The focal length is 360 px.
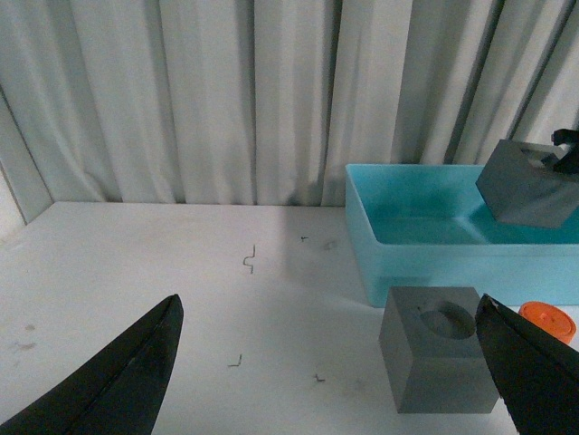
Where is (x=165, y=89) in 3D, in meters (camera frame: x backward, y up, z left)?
(-0.565, 0.210, 0.195)

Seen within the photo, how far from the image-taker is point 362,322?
43.9 centimetres

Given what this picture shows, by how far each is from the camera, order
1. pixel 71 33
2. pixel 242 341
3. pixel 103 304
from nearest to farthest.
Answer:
pixel 242 341
pixel 103 304
pixel 71 33

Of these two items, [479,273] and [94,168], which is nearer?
[479,273]

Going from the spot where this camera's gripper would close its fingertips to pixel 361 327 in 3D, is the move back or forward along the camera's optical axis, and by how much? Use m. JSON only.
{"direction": "forward", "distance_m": 0.330}

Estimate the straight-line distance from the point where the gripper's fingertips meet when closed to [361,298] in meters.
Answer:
0.391

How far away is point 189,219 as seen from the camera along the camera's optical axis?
0.633 meters

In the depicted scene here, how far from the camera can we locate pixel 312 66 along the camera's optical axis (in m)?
0.543

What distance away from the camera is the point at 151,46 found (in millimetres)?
526

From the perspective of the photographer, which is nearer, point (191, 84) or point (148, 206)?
point (191, 84)

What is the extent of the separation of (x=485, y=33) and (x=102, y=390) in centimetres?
64.8

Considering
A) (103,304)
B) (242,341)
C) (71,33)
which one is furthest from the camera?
(71,33)

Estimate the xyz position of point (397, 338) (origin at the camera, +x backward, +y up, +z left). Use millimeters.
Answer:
(-340, -109, -103)

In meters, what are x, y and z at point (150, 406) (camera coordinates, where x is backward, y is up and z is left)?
(-0.083, -0.042, 0.032)

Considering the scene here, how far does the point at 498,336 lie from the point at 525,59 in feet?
1.930

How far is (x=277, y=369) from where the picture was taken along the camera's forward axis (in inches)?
15.00

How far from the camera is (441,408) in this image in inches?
13.18

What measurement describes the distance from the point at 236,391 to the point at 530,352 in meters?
0.329

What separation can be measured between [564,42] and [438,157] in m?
0.228

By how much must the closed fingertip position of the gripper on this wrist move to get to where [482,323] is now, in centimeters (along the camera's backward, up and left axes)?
(0.4, -0.6, -4.4)

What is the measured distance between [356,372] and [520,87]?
0.494 metres

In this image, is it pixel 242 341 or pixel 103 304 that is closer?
pixel 242 341

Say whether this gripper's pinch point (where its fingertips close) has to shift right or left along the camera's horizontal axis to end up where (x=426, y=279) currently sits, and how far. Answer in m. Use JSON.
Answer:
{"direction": "right", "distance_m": 0.155}

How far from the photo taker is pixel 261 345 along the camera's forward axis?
0.408 metres

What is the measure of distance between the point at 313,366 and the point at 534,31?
1.776 feet

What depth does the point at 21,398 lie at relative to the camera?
0.349m

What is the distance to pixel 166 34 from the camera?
51.0cm
